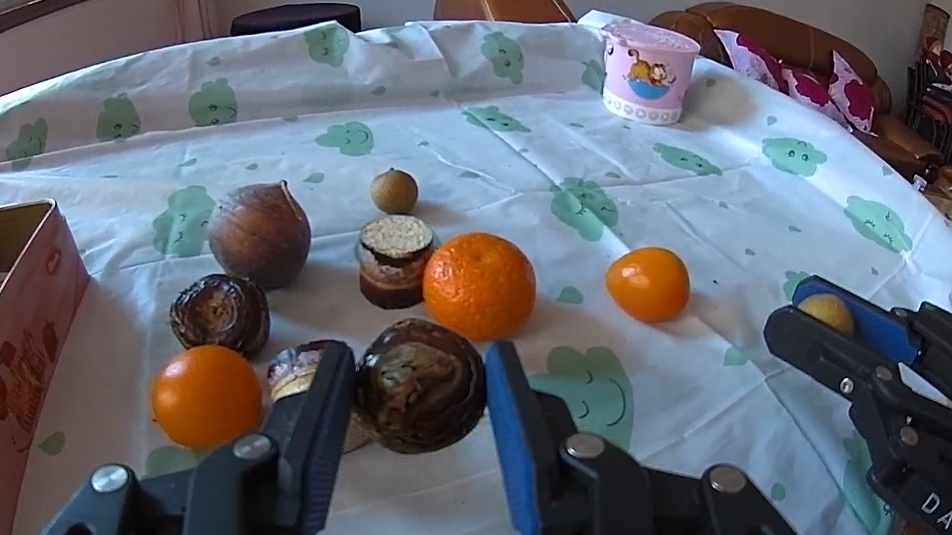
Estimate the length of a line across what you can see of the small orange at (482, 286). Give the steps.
Real size ≈ 4.6 cm
Opposite edges: (428, 258), (531, 312)
Apparent size = √((531 − 428)² + (312 − 258)²) = 116 px
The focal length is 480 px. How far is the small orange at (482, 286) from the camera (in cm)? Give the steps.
Distance from the camera = focal length × real size ÷ apparent size = 480 × 4.6 ÷ 116 = 19.0 cm
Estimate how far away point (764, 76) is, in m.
1.75
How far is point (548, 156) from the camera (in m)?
0.34
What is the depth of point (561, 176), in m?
0.31
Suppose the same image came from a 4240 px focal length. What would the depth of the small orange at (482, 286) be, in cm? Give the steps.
Distance from the camera = focal length × real size ÷ apparent size = 4240 × 4.6 ÷ 116 = 168.1 cm
